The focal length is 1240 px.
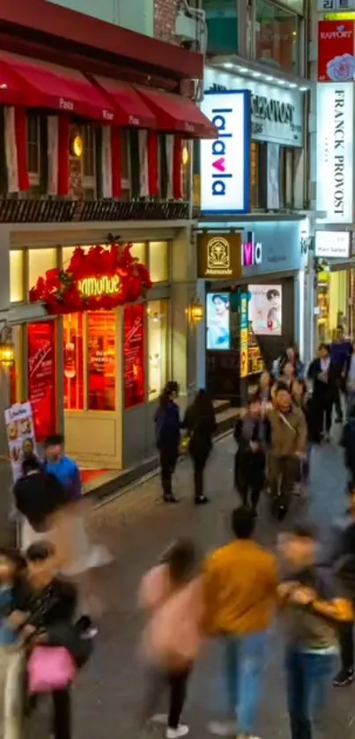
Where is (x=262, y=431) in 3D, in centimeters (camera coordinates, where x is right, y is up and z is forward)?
(109, -79, 1603)

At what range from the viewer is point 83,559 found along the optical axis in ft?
35.3

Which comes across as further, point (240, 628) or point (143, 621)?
point (143, 621)

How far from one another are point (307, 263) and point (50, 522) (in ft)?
68.6

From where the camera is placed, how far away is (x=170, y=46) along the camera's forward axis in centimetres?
1970

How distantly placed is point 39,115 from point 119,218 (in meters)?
2.99

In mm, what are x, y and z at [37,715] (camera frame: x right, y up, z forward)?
(-1070, -2644, 9500)

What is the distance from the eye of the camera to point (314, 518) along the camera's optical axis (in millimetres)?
15992

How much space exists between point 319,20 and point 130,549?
64.4ft

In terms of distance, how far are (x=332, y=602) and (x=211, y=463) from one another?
40.8ft

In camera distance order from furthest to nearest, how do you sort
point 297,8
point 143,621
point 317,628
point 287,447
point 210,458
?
1. point 297,8
2. point 210,458
3. point 287,447
4. point 143,621
5. point 317,628

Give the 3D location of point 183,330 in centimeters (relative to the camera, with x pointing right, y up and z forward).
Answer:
(11, 68, 2197)

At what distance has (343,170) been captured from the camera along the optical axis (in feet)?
102

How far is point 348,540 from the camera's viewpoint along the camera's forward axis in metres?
10.2

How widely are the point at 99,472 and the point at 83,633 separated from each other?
9246mm

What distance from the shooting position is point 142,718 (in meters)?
9.57

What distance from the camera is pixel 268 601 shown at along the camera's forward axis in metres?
8.70

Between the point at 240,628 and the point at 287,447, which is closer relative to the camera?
the point at 240,628

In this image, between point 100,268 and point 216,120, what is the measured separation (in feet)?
20.8

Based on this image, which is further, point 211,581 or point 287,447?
point 287,447

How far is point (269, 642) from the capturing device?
11.0 metres

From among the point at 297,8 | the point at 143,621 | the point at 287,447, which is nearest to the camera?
the point at 143,621

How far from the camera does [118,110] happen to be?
679 inches
